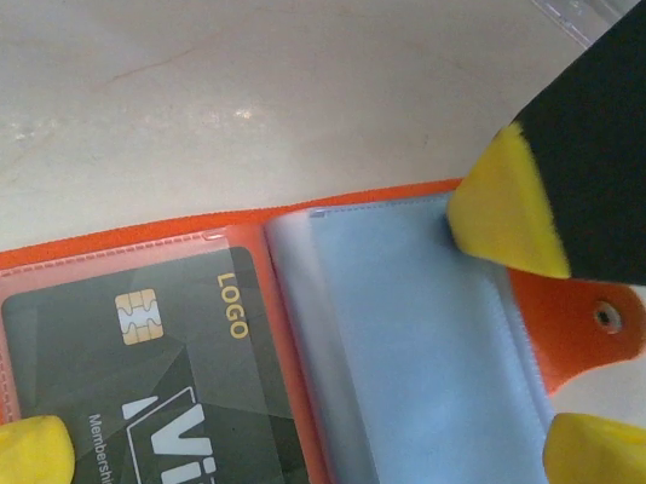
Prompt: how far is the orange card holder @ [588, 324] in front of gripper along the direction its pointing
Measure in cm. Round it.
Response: 5cm

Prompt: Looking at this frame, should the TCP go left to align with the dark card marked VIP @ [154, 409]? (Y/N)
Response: Y

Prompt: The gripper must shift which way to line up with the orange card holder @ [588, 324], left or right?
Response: right

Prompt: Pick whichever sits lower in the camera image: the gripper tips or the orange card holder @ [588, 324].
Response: the gripper tips

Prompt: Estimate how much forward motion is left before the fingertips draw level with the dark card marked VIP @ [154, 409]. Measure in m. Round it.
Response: 0.01m

